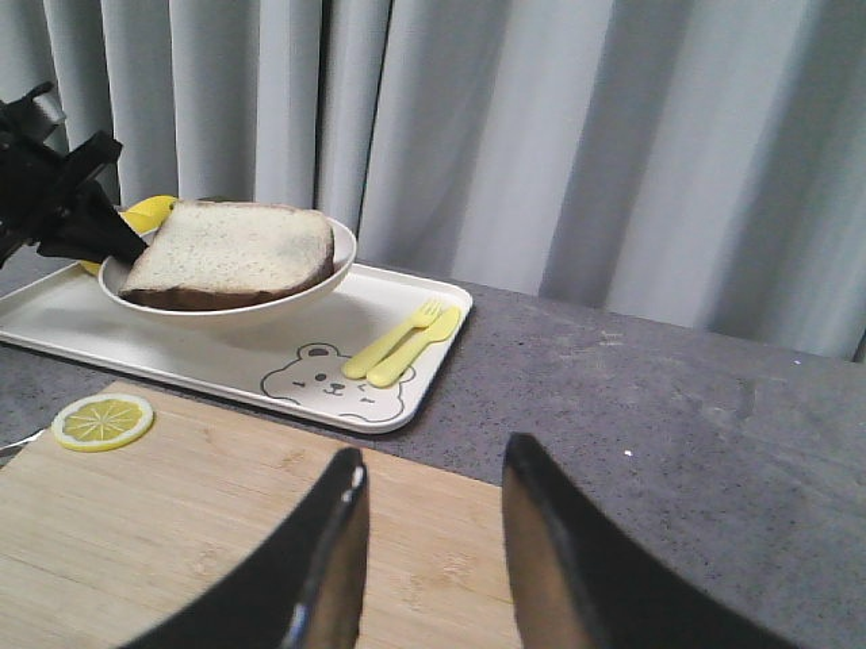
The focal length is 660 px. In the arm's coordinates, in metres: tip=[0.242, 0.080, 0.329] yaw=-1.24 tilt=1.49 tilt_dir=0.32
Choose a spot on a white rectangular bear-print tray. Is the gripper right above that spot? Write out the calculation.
White rectangular bear-print tray: pixel (278, 365)
Going straight down, the gripper lands: below the picture
Error right in the picture ≈ -0.114 m
Error up in the picture ≈ 0.381 m
Picture right, in the arm's axes = (cos(yaw), sin(yaw)) = (cos(-1.24), sin(-1.24)) = (0.325, -0.946)
Picture up, in the arm's axes = (-sin(yaw), cos(yaw)) = (0.946, 0.325)
Move = error right * picture right + error up * picture up = -0.114 * (0.325, -0.946) + 0.381 * (0.946, 0.325) = (0.323, 0.232) m
New position = tip + move = (0.242, 0.080) + (0.323, 0.232) = (0.565, 0.312) m
Length of the move = sqrt(0.323^2 + 0.232^2) = 0.398 m
Lined up (within 0.02 m)? 0.398 >= 0.02, so no
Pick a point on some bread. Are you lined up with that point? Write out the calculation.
Bread: pixel (218, 256)
Going straight down, the gripper lands: below the picture
Error right in the picture ≈ -0.155 m
Error up in the picture ≈ 0.380 m
Picture right, in the arm's axes = (cos(yaw), sin(yaw)) = (cos(-1.24), sin(-1.24)) = (0.325, -0.946)
Picture up, in the arm's axes = (-sin(yaw), cos(yaw)) = (0.946, 0.325)
Move = error right * picture right + error up * picture up = -0.155 * (0.325, -0.946) + 0.380 * (0.946, 0.325) = (0.309, 0.270) m
New position = tip + move = (0.242, 0.080) + (0.309, 0.270) = (0.551, 0.350) m
Length of the move = sqrt(0.309^2 + 0.270^2) = 0.410 m
Lined up (within 0.02 m)? 0.410 >= 0.02, so no
